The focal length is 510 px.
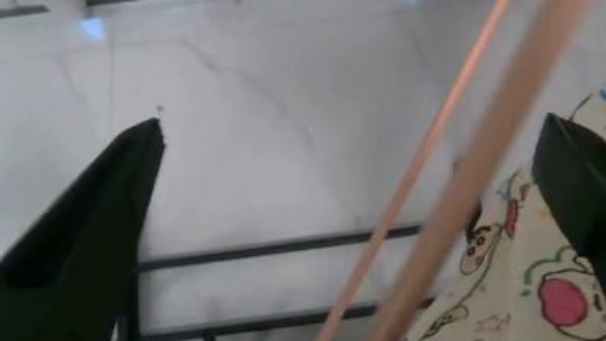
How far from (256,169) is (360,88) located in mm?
288

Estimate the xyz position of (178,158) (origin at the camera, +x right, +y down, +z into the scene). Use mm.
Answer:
(-269, -26, 1106)

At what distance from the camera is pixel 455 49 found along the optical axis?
1.12 m

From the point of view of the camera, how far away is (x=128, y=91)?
3.766 feet

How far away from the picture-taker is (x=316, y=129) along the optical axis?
43.42 inches

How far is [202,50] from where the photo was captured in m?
1.16

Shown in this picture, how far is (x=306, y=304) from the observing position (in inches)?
40.62

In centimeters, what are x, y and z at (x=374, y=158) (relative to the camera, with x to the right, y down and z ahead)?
(15.1, -2.6, 108.2)

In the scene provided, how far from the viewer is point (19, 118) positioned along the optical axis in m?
1.15

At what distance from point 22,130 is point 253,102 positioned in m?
0.53

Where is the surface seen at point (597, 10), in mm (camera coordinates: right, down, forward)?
(680, -370, 1135)

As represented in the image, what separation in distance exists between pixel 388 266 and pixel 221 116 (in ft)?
1.57

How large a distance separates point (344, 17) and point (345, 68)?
124 mm

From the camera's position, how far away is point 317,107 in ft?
3.65

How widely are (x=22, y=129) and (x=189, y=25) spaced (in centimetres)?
44.2

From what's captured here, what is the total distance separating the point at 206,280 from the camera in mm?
1052

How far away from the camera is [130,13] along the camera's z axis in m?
1.19

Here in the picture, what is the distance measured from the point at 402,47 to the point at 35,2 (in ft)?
2.80
